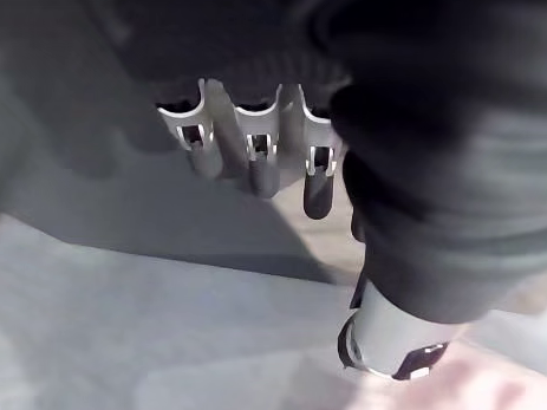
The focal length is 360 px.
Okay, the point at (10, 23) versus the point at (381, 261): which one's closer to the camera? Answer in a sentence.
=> The point at (381, 261) sits closer.
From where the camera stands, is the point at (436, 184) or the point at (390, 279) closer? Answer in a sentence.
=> The point at (436, 184) is closer to the camera.
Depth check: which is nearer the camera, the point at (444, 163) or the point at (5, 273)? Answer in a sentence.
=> The point at (444, 163) is the nearer one.
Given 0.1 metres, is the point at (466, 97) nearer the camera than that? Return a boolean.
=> true
